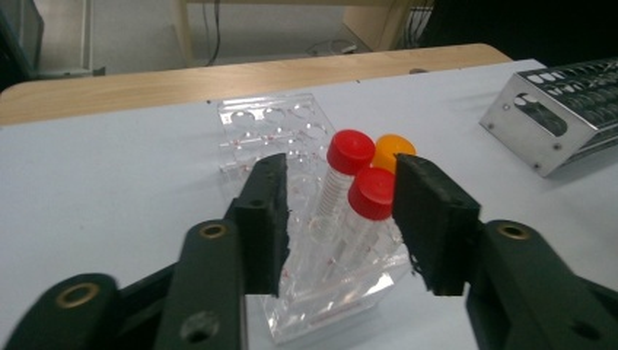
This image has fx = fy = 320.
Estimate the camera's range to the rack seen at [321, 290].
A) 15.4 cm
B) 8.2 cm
A)
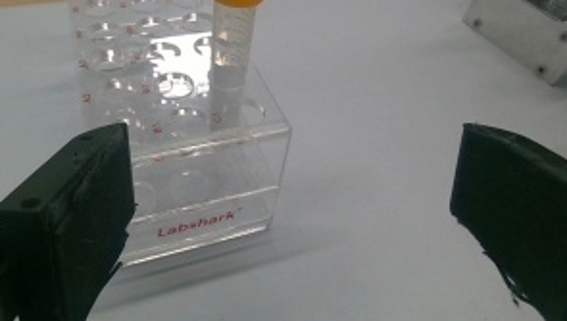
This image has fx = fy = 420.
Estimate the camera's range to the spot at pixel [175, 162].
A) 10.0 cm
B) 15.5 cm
B)
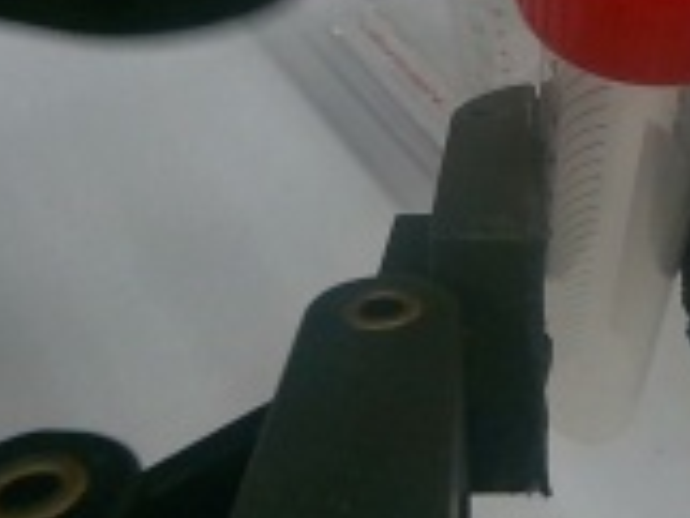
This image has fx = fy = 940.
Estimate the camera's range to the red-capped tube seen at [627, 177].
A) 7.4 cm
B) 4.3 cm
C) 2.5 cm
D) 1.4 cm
A)
